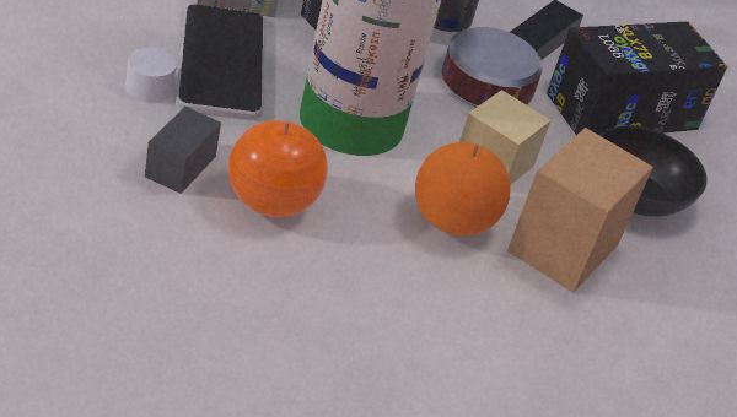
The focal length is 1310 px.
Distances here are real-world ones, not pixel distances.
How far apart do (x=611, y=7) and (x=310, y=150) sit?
0.485 meters

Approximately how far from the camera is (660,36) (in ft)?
3.731

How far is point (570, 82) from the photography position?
112.6cm

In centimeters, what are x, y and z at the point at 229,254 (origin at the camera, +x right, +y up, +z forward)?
(-9.9, -3.3, 93.6)

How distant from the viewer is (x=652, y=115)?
3.718 feet

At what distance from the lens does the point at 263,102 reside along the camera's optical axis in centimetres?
106.3

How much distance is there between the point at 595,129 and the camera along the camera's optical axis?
1.118 meters

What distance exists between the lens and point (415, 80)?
1.025m

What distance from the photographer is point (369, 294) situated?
0.934 m

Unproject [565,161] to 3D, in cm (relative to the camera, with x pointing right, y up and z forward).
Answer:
(14.5, 3.5, 95.7)

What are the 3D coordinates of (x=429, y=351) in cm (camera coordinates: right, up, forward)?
(4.2, -9.9, 90.4)

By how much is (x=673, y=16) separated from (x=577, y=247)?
0.451 m

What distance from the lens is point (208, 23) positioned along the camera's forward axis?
3.696 feet

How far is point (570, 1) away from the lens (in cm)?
129.4
